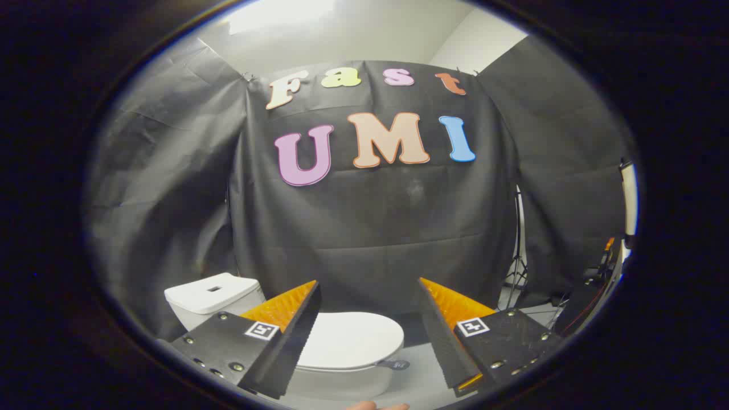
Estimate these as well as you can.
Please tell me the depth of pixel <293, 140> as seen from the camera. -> 32.1 inches
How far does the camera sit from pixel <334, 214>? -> 32.6 inches
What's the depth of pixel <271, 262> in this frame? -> 31.9 inches
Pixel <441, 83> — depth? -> 33.6 inches
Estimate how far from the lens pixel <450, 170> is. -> 33.2 inches
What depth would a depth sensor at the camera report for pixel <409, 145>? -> 32.5 inches
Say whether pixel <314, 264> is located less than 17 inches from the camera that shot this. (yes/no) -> No
